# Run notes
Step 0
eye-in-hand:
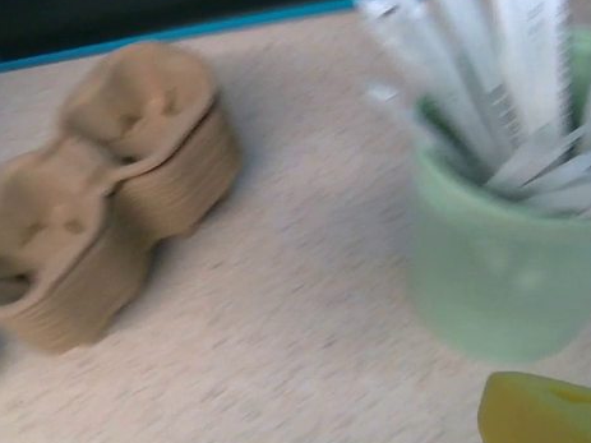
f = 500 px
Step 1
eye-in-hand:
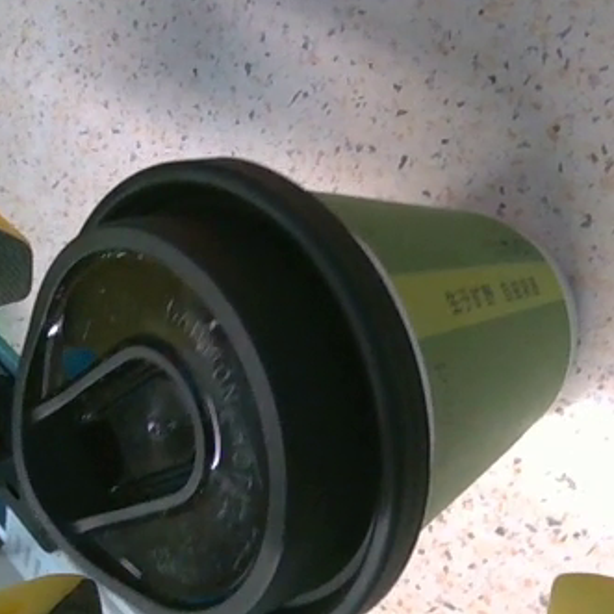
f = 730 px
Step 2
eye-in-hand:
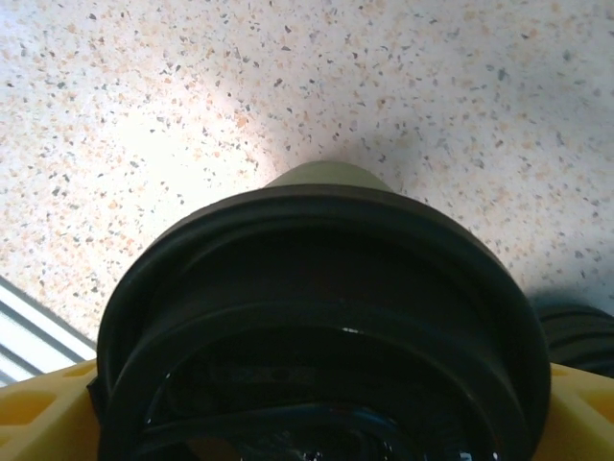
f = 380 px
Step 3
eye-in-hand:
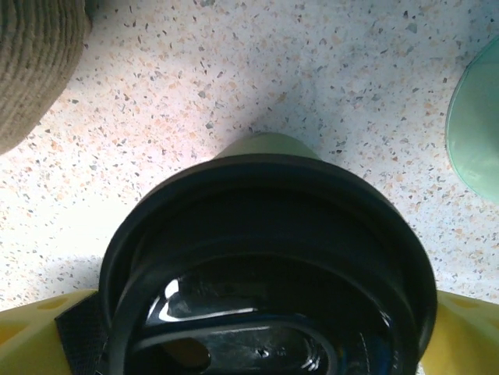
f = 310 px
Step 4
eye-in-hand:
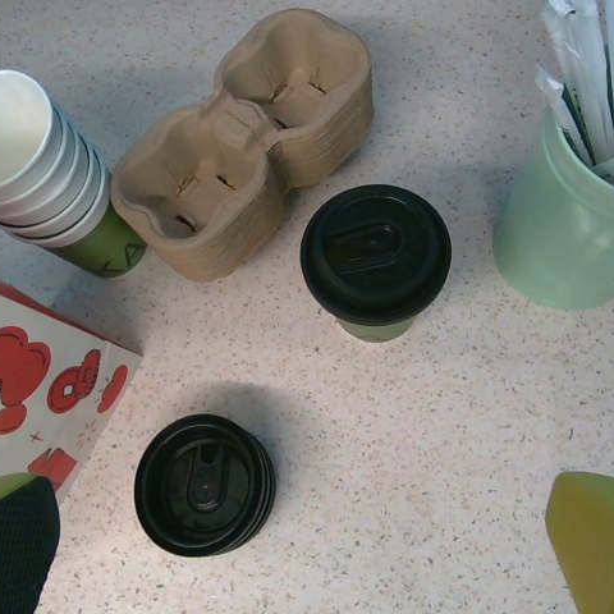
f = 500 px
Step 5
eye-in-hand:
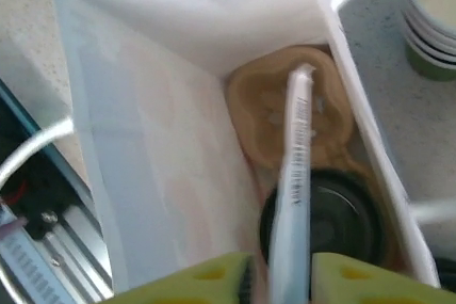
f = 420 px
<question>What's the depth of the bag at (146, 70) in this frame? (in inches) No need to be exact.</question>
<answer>Around 10 inches</answer>
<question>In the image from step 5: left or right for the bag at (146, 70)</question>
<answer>Left</answer>
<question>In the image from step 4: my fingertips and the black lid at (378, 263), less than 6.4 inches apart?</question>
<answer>No</answer>
